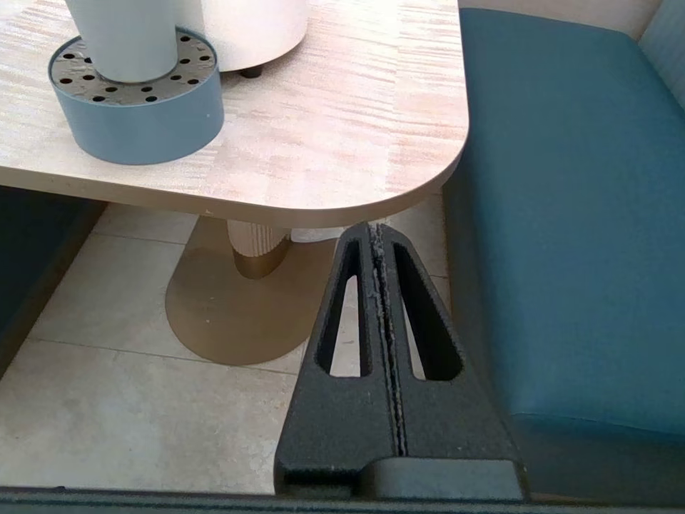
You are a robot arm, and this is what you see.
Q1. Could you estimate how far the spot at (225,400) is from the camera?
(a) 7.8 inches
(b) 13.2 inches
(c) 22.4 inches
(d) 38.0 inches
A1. (d)

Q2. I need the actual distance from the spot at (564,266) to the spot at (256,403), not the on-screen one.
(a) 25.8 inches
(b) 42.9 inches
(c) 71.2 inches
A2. (a)

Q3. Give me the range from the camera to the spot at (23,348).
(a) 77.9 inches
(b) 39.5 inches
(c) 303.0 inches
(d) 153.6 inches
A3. (b)

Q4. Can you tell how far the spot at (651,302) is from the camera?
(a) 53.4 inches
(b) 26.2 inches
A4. (b)

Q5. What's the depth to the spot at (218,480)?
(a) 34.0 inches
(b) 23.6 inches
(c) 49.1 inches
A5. (a)

